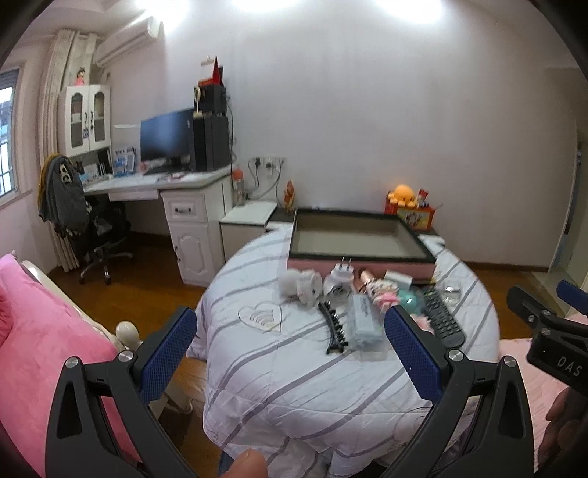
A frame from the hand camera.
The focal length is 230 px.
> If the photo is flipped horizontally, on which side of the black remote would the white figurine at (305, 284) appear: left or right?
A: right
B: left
A: right
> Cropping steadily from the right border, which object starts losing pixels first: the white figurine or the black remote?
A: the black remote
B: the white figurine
A: the black remote
